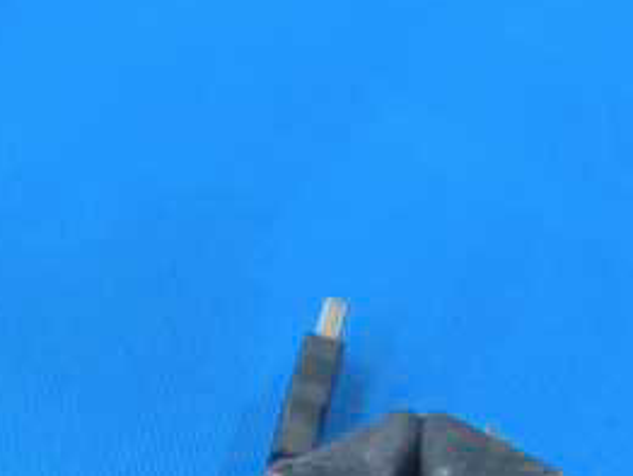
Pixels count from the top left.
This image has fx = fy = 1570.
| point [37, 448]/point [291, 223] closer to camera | Point [37, 448] |
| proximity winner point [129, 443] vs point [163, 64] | Point [129, 443] |
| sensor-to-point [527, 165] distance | 34.4 centimeters |
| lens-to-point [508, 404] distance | 29.6 centimeters |
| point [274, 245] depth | 31.7 centimeters |
